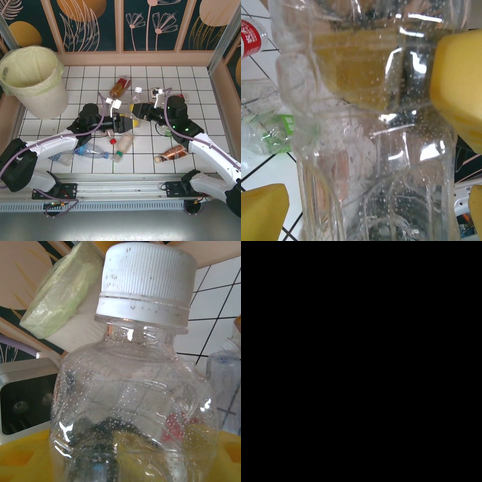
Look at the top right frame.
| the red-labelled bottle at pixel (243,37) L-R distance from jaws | left 22.9 cm |
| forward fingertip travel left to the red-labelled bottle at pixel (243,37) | 29.5 cm |
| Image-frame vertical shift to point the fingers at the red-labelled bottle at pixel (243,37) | up |
